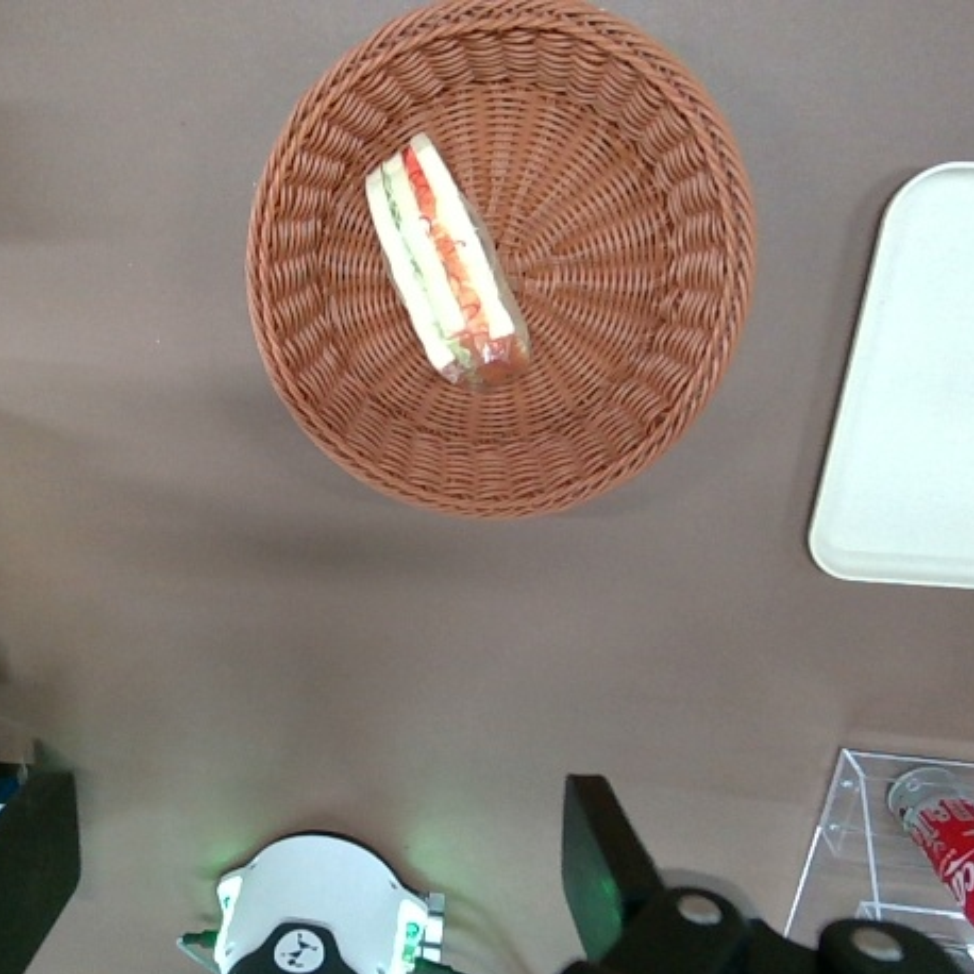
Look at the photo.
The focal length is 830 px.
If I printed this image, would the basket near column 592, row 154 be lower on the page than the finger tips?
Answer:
No.
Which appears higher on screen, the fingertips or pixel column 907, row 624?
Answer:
Pixel column 907, row 624 is higher in the photo.
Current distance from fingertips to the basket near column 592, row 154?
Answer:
Distance is 44.1 centimeters.
